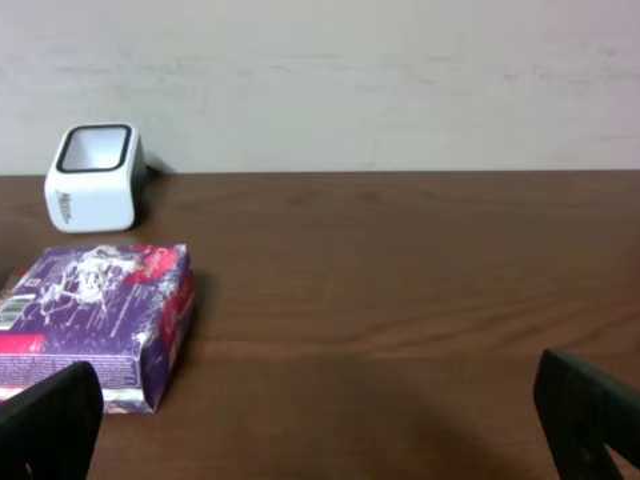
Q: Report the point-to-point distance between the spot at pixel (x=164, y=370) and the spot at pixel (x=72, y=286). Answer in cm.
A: About 8.7 cm
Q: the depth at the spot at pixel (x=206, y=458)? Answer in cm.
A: About 25.1 cm
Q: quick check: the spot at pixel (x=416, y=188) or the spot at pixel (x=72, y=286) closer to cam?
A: The spot at pixel (x=72, y=286)
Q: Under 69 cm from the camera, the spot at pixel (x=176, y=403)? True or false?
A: True
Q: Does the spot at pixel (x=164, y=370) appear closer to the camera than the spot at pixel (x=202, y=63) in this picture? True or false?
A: True
